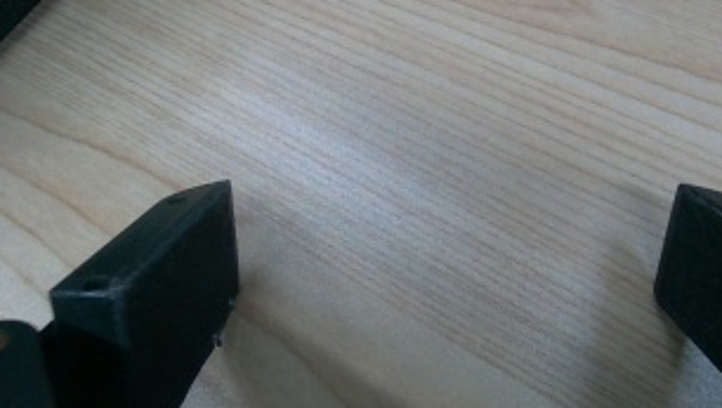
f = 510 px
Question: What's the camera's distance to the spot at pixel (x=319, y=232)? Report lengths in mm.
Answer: It's 107 mm away.

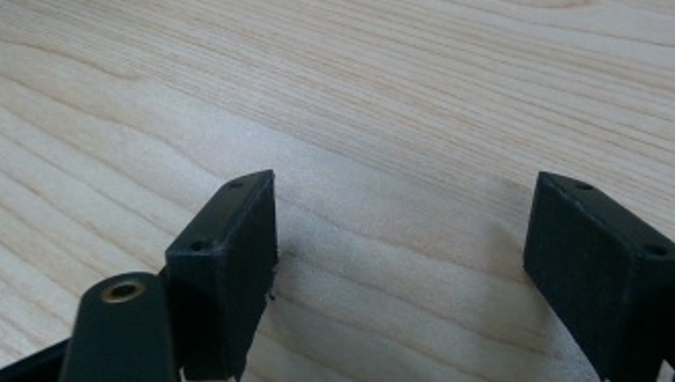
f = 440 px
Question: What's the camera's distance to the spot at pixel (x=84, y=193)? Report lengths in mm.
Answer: It's 120 mm away.

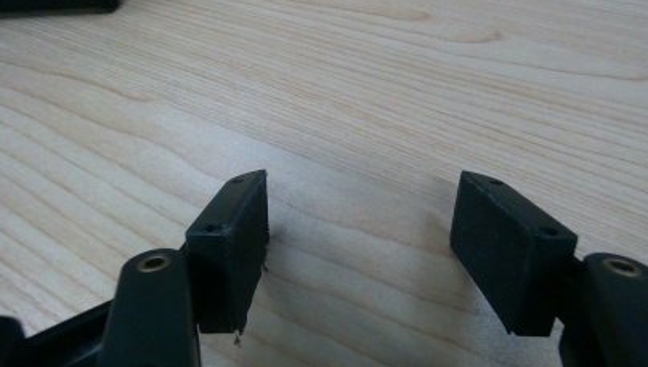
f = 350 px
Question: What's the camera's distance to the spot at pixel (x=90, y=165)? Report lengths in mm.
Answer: It's 122 mm away.

